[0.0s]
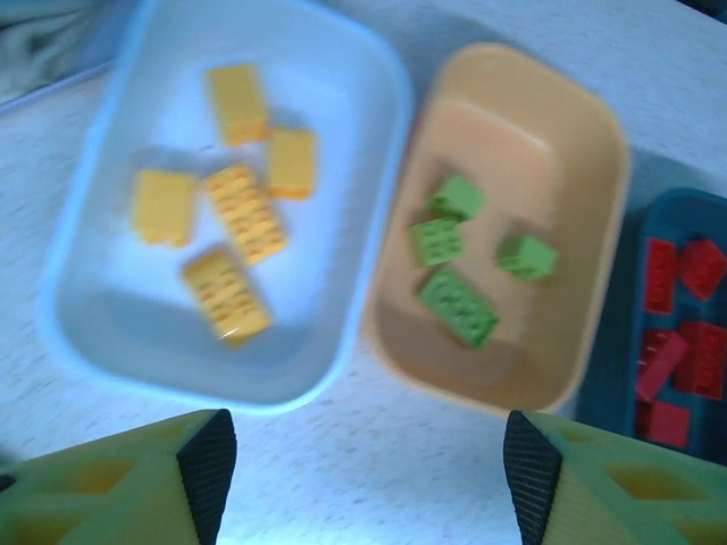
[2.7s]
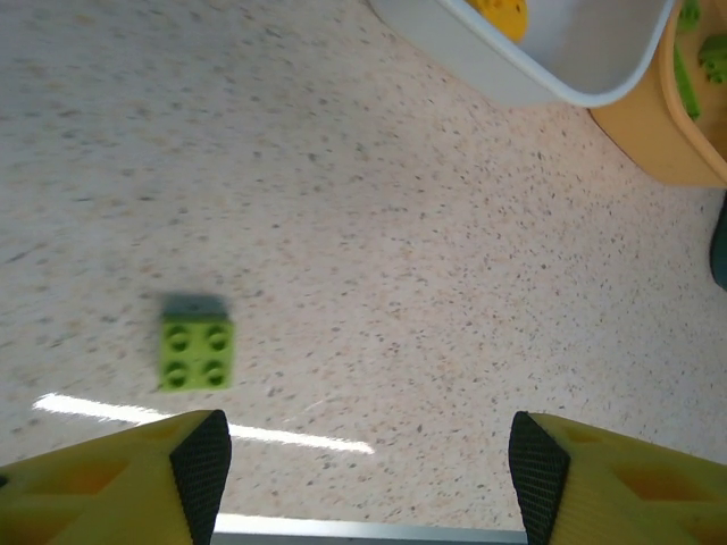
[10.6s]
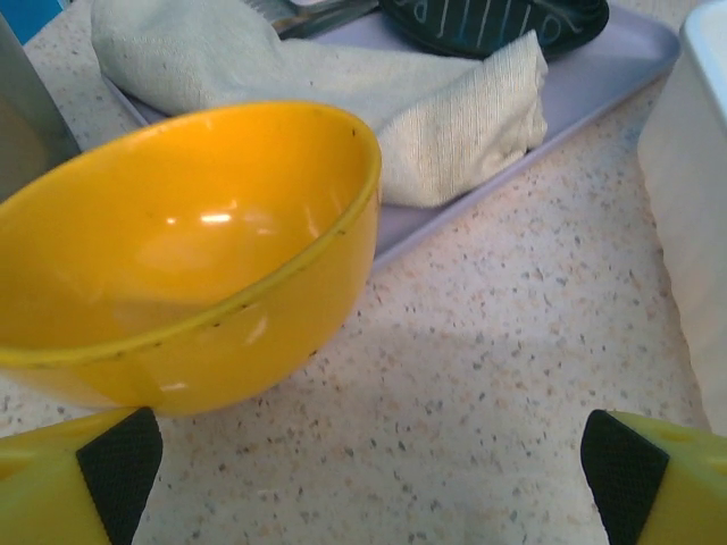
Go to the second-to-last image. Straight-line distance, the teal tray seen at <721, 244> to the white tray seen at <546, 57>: 23.8 cm.
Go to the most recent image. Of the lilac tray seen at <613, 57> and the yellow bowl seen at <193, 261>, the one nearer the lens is the yellow bowl.
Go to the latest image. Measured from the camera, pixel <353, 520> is 13.1 cm away.
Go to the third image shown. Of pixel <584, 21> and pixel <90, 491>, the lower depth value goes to pixel <90, 491>.
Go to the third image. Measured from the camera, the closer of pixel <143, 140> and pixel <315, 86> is pixel <143, 140>.
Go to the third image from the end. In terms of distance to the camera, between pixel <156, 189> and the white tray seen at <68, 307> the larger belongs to pixel <156, 189>.
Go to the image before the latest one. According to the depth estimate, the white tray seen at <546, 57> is 27.6 cm from the camera.
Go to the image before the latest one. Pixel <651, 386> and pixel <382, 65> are 34.1 cm apart.
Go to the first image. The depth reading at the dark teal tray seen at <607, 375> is 33.8 cm.
